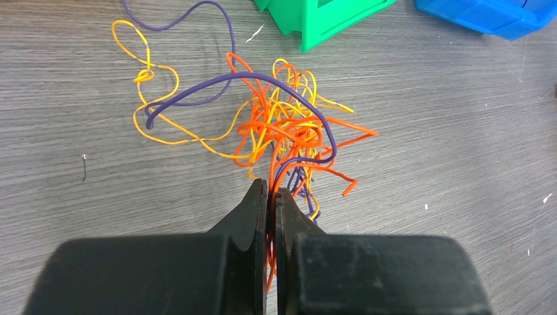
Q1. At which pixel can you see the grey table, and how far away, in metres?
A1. <427, 131>, 0.309 m

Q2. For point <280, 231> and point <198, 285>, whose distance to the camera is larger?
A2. Between point <280, 231> and point <198, 285>, the object deeper in the scene is point <280, 231>.

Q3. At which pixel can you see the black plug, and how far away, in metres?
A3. There isn't a black plug in this view.

